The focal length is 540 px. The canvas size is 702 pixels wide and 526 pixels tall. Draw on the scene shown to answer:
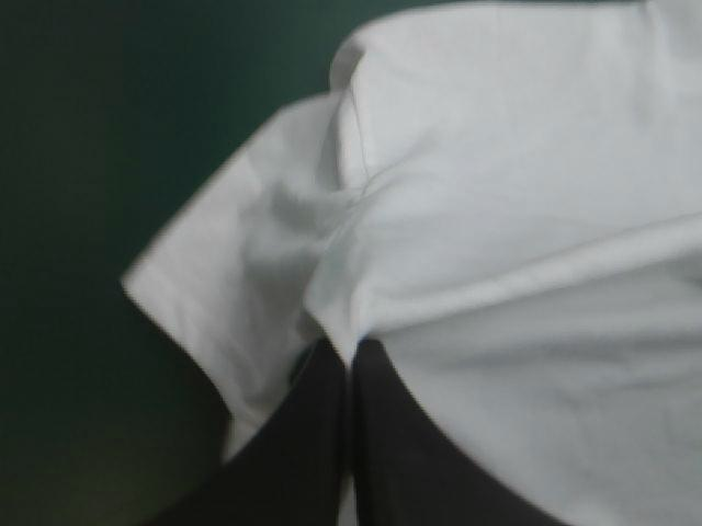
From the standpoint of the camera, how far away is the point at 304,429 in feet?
0.266

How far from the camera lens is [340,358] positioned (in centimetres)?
10.5

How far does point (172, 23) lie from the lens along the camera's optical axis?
1.099 ft

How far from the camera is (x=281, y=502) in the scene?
0.204 ft

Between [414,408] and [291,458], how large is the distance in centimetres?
2.2

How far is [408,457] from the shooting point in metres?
0.073

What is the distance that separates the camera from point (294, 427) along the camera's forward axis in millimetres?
81

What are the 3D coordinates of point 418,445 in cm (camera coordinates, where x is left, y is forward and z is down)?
(-1.0, 7.7, 2.9)

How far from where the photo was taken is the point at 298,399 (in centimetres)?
9.0

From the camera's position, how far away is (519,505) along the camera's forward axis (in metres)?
0.062

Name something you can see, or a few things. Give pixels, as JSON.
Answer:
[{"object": "sleeve", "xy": [219, 297]}]

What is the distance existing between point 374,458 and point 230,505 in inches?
0.83

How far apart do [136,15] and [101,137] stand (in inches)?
3.19

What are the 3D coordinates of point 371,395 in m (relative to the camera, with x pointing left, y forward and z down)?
(-0.004, 0.091, 0.027)

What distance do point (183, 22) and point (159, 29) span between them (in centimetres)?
1.5
